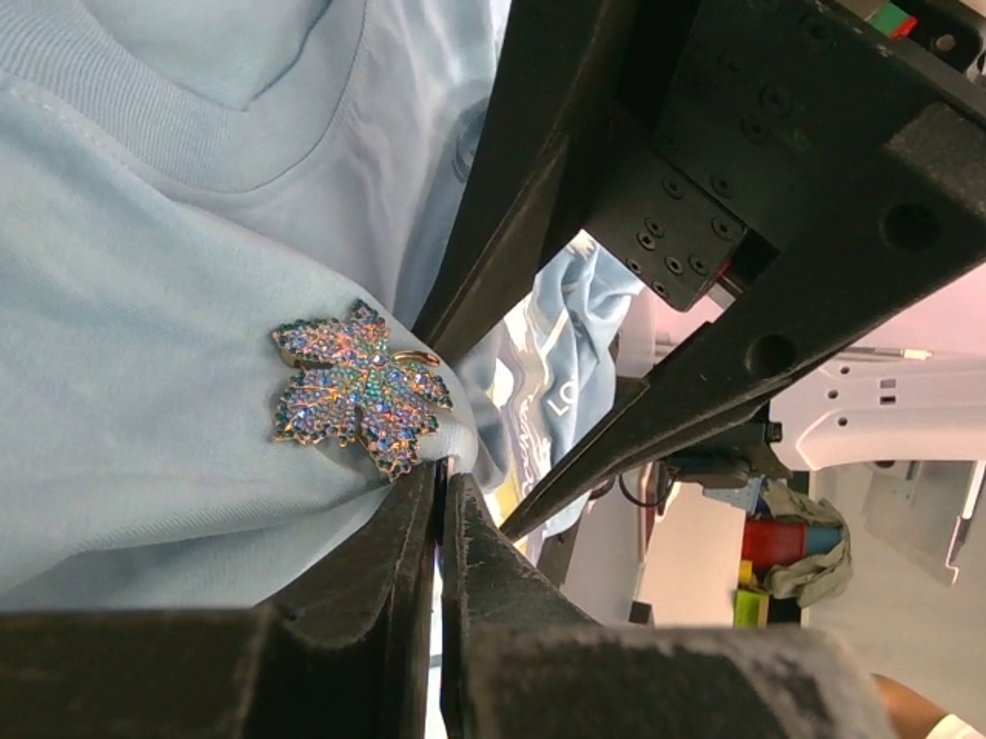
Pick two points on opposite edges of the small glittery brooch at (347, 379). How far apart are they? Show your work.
True size ≈ 3.4 cm
Edge pixels: (284, 358), (433, 409)
Apparent size = √((433 − 284)² + (409 − 358)²) = 157 px
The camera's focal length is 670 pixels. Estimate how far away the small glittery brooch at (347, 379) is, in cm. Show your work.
Distance from the camera = focal length × true size / apparent size = 670 × 3.4 / 157 = 14.5 cm
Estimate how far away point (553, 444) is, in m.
0.409
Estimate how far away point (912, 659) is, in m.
2.563
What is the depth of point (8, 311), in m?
0.112
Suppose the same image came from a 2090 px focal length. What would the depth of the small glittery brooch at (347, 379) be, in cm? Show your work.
Distance from the camera = focal length × true size / apparent size = 2090 × 3.4 / 157 = 45.3 cm
